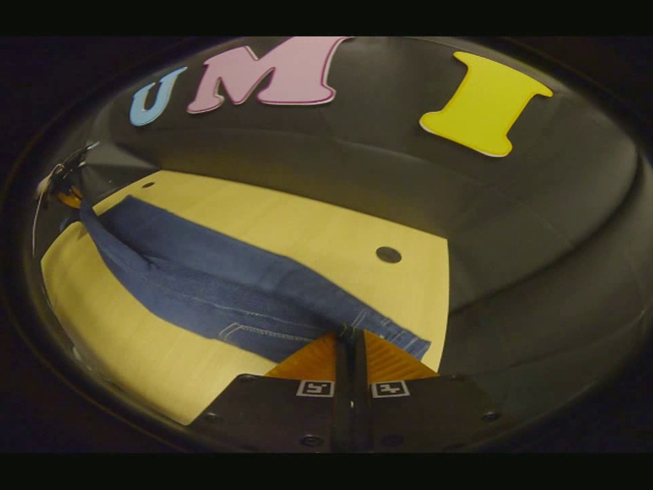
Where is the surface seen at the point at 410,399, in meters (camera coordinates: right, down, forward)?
(0.030, 0.066, 0.050)

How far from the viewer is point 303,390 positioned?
63 mm

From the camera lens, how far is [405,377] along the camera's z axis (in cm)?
7.3

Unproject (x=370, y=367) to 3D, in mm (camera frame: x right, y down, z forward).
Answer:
(21, 72, 88)

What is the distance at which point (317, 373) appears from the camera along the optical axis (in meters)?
0.081

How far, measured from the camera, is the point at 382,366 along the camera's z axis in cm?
8.7

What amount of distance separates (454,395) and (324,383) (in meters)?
0.057

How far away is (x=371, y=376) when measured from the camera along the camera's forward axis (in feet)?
0.254

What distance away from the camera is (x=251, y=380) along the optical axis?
6.6 cm

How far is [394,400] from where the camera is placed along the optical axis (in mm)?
52

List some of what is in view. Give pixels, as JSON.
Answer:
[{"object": "jeans", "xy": [211, 285]}, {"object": "table", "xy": [293, 231]}]

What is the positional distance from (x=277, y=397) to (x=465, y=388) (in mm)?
78

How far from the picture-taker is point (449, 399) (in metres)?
0.042
